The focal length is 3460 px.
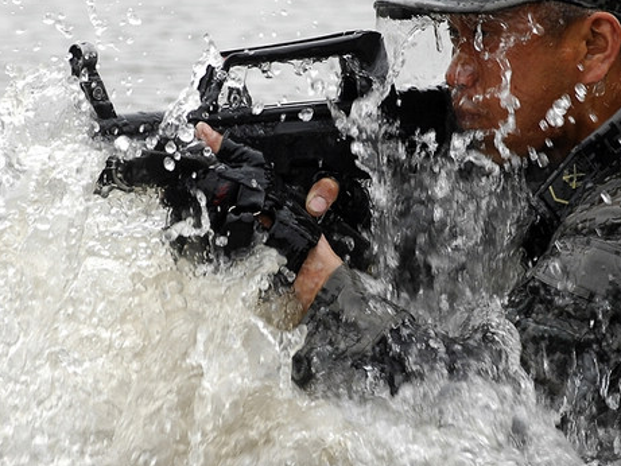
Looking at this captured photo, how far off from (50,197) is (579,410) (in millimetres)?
2033

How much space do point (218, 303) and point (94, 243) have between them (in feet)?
2.27

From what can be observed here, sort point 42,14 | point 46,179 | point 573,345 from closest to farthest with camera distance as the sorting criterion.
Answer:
point 573,345
point 46,179
point 42,14

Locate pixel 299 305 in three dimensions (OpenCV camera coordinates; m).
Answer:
(-0.03, 0.17, 8.27)

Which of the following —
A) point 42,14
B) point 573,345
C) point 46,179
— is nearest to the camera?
point 573,345

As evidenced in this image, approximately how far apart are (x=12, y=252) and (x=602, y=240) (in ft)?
8.12

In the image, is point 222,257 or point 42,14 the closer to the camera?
point 222,257

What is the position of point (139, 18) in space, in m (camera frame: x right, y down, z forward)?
(-1.10, -1.39, 22.29)

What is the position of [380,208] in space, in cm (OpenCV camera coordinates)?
(18, -7, 910)

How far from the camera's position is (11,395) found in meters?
9.23

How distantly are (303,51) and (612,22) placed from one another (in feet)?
2.94

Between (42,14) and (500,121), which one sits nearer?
(500,121)

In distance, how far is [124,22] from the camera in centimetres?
2220

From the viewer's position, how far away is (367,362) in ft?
26.7

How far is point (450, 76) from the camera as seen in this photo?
8.48m

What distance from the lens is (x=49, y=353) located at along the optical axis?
9284mm

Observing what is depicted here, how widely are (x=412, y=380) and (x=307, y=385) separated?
0.50 meters

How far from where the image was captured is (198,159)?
7.88m

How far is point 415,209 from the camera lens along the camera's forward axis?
30.5ft

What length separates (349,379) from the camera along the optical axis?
8.32 meters

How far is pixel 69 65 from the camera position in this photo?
8.25 metres

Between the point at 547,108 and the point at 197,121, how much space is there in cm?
84
